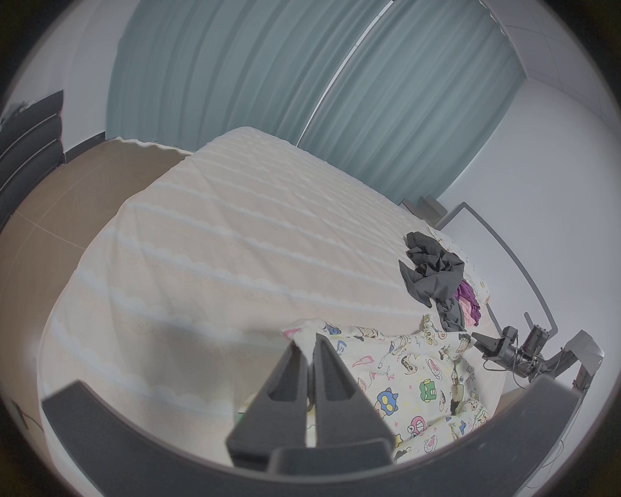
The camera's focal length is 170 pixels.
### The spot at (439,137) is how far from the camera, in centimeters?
110.2

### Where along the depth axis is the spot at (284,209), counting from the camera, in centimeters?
38.4

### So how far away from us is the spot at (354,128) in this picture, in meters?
1.082

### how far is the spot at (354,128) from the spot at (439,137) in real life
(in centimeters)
84.6

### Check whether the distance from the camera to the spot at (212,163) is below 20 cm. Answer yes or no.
No.

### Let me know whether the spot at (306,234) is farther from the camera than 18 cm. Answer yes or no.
Yes.

